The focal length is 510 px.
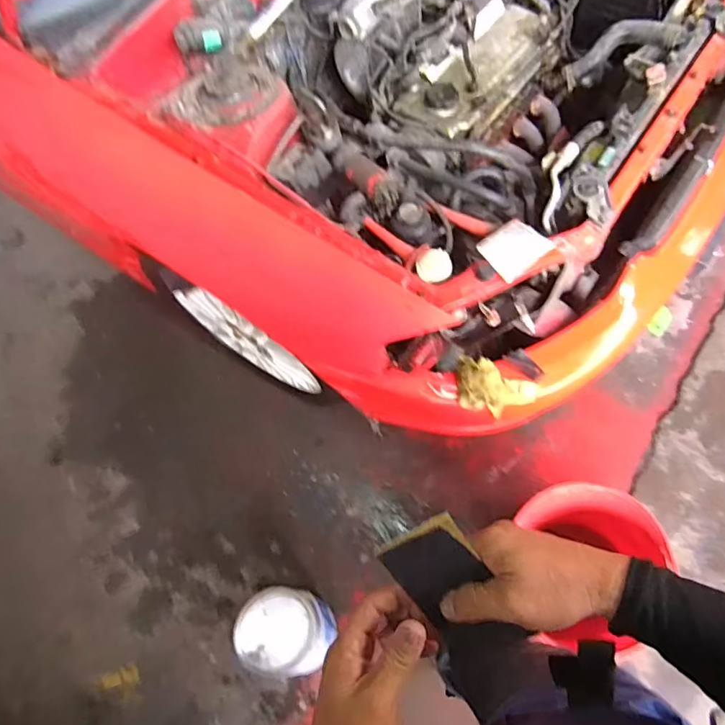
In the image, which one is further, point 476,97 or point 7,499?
point 7,499

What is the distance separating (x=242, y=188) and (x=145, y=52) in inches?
14.67

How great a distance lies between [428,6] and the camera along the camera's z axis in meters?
1.190

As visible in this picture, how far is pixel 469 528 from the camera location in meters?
1.303

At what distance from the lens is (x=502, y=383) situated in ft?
2.922

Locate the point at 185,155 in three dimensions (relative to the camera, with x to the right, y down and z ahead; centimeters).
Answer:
(-27.8, -34.4, 92.8)

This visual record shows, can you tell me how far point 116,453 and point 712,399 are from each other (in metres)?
1.657

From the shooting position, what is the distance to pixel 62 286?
1861 millimetres

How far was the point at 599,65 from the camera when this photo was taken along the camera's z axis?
1119mm

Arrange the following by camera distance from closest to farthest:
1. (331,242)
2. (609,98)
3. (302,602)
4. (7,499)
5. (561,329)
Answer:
(331,242) < (561,329) < (302,602) < (609,98) < (7,499)

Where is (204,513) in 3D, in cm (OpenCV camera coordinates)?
(-39.1, 39.7, 143.5)

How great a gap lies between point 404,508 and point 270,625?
1.312 ft

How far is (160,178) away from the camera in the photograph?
0.964 meters

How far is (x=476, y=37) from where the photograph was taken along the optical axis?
3.534 feet

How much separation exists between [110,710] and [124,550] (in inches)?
13.77

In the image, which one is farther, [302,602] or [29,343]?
[29,343]

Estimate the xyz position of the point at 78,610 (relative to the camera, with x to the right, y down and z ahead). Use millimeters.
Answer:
(-652, 593, 1354)

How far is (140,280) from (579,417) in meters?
1.229

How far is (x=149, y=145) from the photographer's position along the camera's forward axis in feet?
3.126

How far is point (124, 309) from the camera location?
1.787m

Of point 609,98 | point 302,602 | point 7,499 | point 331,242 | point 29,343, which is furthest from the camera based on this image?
point 29,343

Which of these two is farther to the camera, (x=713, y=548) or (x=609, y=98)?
(x=609, y=98)

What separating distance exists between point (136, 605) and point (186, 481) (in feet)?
1.014
